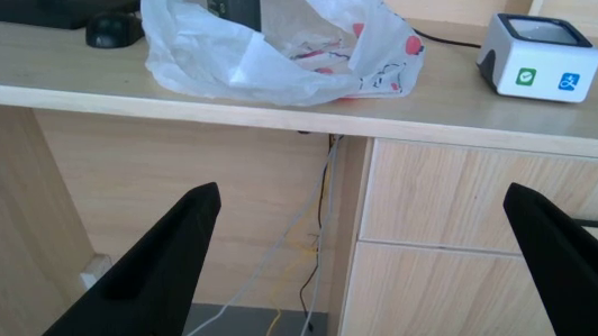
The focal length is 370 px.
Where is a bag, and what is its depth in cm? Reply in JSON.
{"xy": [336, 50], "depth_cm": 46.1}
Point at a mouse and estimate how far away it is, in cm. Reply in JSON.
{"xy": [115, 32], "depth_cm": 41.8}
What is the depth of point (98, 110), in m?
0.330
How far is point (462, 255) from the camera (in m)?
0.439
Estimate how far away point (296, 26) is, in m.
0.493
